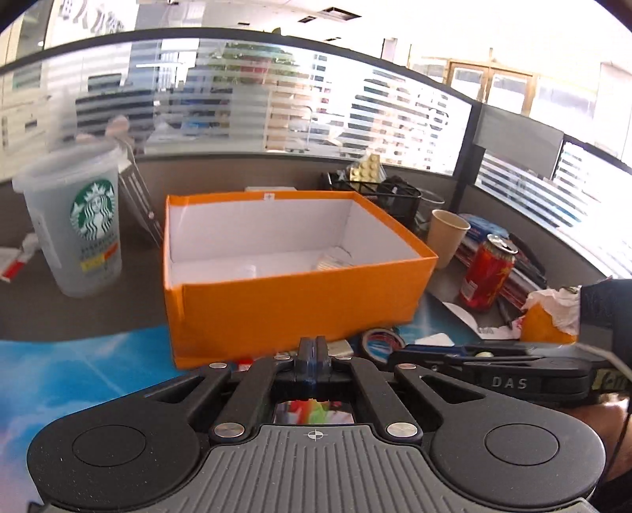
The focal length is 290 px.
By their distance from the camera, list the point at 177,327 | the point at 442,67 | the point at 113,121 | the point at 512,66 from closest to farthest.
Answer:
the point at 177,327
the point at 113,121
the point at 512,66
the point at 442,67

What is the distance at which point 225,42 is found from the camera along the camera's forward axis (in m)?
0.34

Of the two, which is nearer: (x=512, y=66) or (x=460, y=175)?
(x=460, y=175)

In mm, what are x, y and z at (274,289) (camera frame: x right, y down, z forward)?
(-36, 14, 244)

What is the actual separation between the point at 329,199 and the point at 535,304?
0.35m

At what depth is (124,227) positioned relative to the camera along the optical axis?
17.15 inches

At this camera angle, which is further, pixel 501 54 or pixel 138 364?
pixel 501 54

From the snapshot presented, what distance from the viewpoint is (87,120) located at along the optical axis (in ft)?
1.05

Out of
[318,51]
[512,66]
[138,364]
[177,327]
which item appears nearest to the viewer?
[177,327]

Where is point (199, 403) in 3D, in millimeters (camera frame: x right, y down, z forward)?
(-31, 35, 68)

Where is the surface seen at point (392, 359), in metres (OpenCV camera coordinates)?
(0.053, 0.062, 0.200)

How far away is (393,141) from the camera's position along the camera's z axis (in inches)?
22.48

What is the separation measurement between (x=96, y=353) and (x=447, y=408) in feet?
1.07

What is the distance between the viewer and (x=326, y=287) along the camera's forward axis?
0.27 m

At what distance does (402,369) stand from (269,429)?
0.169ft

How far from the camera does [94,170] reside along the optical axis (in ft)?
0.78

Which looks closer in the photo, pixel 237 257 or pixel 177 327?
pixel 177 327

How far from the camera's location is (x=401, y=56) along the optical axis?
13.923 ft

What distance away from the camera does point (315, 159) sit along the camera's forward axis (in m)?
0.53

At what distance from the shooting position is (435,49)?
12.327 feet

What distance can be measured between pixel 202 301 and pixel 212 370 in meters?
0.15

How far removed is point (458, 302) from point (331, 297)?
270mm

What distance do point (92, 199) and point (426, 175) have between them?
66.6 cm
